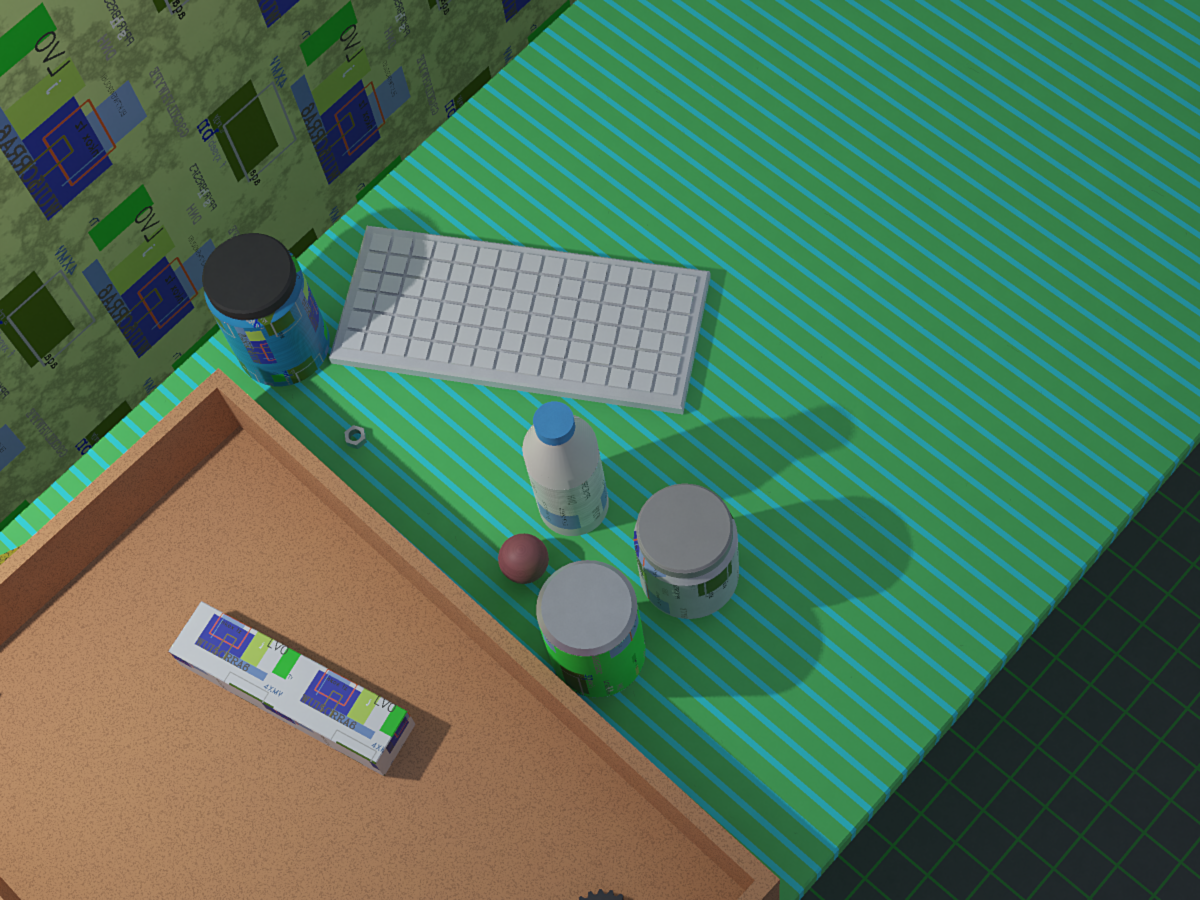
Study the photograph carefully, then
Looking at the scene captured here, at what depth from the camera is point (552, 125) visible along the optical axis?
5.576ft

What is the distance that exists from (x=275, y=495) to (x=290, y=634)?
122mm

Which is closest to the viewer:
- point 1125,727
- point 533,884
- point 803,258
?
point 533,884

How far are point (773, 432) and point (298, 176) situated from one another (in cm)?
85.7

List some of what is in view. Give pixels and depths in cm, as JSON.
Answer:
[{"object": "jar", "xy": [265, 309], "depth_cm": 149.9}, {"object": "can", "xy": [592, 628], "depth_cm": 138.7}]

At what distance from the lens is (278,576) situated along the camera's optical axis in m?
1.537

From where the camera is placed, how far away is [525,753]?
4.792 ft

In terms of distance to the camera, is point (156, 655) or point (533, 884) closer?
point (533, 884)

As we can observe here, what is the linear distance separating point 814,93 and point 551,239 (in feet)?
0.884

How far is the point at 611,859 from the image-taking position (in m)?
1.422

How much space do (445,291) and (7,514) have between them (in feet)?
2.630

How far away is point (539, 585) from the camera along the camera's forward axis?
152.1cm

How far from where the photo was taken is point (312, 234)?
2.298 metres

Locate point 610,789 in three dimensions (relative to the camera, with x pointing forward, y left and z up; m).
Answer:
(1.444, -0.008, -0.256)

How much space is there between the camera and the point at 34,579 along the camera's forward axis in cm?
150.8

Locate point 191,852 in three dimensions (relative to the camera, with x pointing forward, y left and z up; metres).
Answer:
(1.450, 0.309, -0.304)

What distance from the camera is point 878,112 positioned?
167.7 cm

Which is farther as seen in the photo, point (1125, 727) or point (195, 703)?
point (1125, 727)
